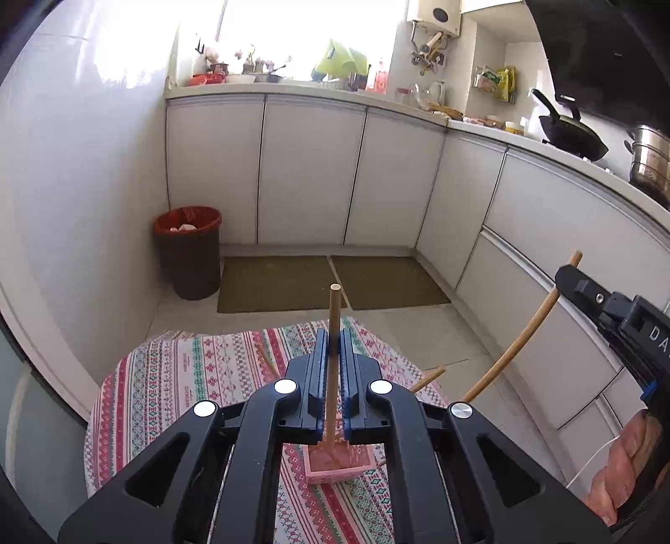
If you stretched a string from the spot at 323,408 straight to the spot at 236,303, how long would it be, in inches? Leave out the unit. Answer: 36.3
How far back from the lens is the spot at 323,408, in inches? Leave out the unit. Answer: 2.9
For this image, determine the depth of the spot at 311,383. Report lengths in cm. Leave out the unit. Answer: 8.4
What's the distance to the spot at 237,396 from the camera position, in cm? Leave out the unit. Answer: 36.4
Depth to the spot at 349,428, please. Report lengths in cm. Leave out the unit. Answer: 6.7
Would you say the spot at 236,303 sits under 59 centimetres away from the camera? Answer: Nope.
